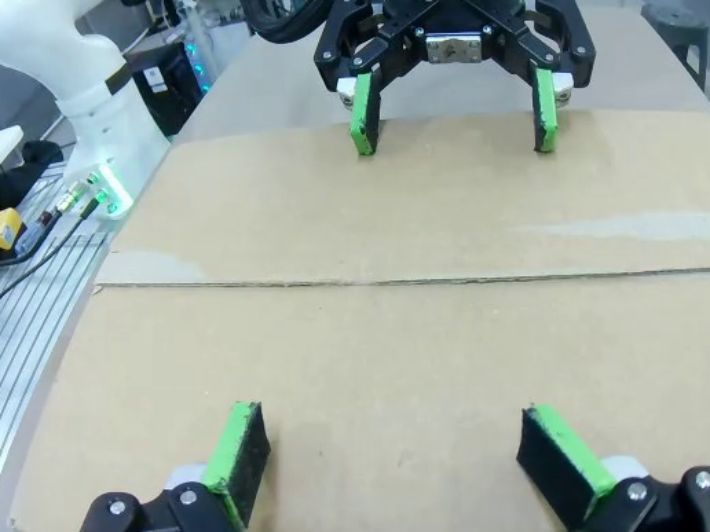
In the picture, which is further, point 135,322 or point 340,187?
point 340,187

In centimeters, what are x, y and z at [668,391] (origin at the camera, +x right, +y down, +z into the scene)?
(10.1, 4.1, 13.5)

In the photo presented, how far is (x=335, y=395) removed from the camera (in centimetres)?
16.0

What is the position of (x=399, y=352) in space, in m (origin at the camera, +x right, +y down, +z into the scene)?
(0.015, 0.029, 0.166)

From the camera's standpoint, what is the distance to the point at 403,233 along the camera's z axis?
0.219m

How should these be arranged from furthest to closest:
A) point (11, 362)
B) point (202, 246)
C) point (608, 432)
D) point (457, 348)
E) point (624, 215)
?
point (11, 362) → point (202, 246) → point (624, 215) → point (457, 348) → point (608, 432)

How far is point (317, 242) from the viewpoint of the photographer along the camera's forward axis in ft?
0.737

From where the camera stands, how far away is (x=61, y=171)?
0.849 m

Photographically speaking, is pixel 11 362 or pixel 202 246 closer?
pixel 202 246

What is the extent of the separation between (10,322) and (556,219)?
0.720 metres

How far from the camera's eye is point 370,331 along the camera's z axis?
0.175 meters

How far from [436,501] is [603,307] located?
9.0 cm

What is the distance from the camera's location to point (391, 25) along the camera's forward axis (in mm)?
256

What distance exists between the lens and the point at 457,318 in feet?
0.564

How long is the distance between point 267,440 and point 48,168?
38.88 inches

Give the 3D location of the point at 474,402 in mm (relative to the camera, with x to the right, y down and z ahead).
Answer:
(37, 43, 149)

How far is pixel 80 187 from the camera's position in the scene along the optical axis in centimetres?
65.3

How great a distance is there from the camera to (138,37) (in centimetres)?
351.7

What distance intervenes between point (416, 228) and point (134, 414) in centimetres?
14.1

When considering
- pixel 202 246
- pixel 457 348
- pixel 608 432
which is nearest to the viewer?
pixel 608 432

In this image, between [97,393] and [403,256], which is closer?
[97,393]

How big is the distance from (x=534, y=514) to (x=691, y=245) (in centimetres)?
13.6

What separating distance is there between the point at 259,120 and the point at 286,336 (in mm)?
396
